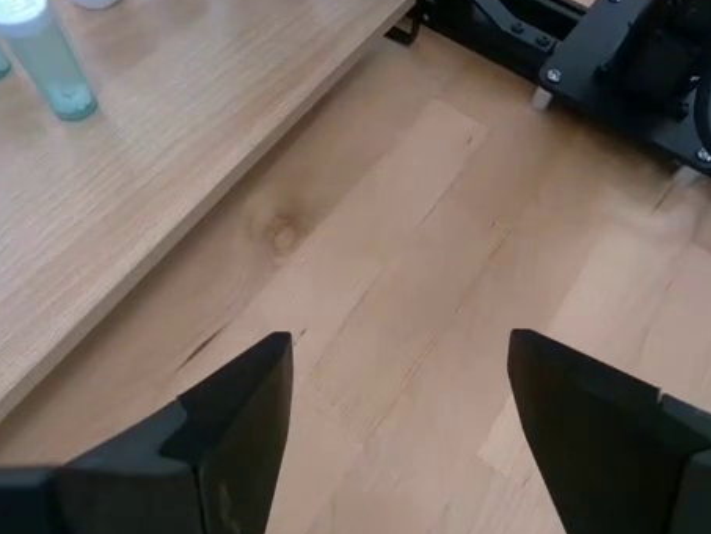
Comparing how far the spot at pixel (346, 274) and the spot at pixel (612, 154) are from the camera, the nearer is the spot at pixel (346, 274).
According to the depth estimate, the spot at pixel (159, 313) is 0.275 m from the camera.
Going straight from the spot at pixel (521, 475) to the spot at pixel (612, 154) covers 0.224 m.
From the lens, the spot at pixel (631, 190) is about 0.326 m away.
